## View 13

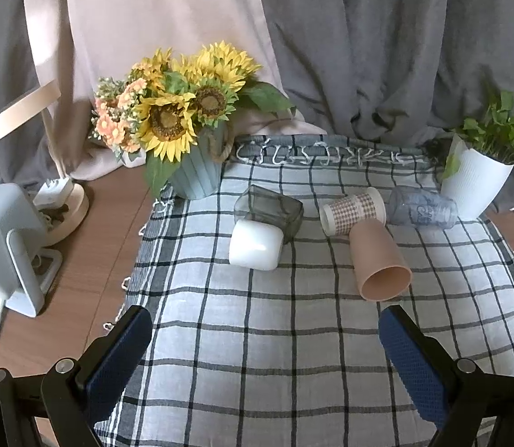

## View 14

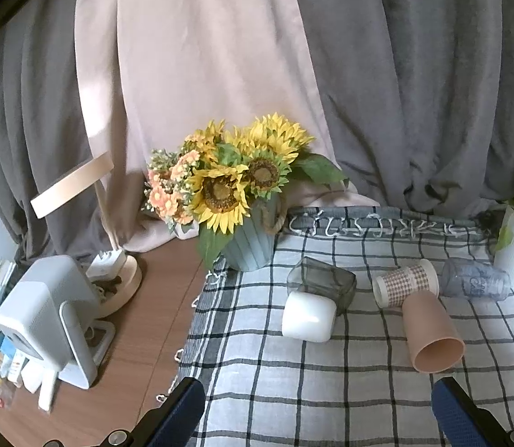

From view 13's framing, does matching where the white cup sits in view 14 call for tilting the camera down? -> no
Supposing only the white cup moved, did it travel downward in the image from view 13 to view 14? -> yes
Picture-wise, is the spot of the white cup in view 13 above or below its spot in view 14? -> above
